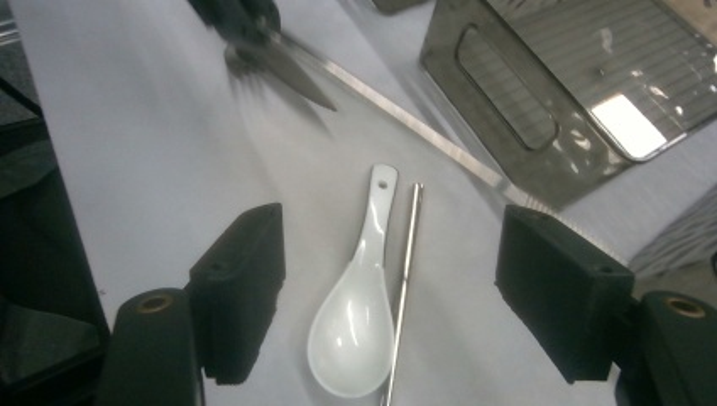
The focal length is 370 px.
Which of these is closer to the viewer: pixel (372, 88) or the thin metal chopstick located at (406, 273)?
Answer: The thin metal chopstick located at (406, 273), it seems.
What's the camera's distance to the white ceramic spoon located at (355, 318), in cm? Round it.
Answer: Estimated at 19 cm.
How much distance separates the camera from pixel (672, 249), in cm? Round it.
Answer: It's about 20 cm away.
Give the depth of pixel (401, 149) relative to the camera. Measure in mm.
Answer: Looks like 245 mm.
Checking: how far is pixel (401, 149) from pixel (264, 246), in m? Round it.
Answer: Close to 0.17 m.
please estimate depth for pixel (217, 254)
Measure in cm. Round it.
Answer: Estimated at 8 cm.
